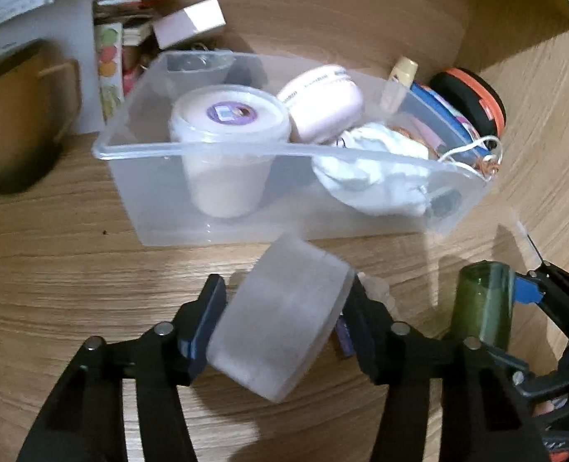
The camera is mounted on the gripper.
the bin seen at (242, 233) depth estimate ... 15 centimetres
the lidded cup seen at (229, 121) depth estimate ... 12 centimetres
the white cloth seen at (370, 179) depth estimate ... 13 centimetres
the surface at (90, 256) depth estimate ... 12 centimetres
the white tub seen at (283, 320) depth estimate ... 8 centimetres
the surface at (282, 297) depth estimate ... 8 centimetres
